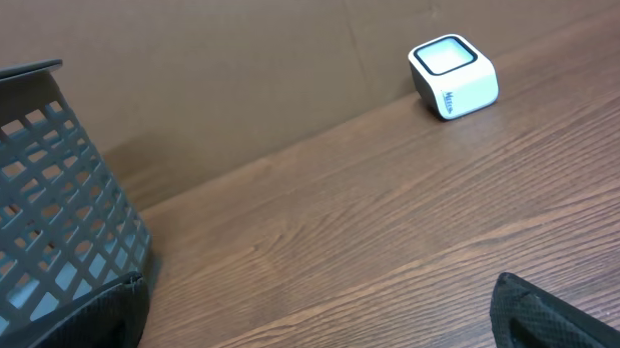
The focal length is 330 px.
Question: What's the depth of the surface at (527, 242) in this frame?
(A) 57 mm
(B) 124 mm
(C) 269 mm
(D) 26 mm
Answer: C

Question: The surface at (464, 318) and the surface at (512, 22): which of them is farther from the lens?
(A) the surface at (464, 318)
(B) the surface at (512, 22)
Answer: B

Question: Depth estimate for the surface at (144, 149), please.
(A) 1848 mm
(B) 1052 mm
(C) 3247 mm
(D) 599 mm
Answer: D

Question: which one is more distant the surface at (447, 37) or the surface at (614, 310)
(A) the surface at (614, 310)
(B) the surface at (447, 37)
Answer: B

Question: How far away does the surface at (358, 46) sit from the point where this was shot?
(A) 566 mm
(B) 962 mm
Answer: A

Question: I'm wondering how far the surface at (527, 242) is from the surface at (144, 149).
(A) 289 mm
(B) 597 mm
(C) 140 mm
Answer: B

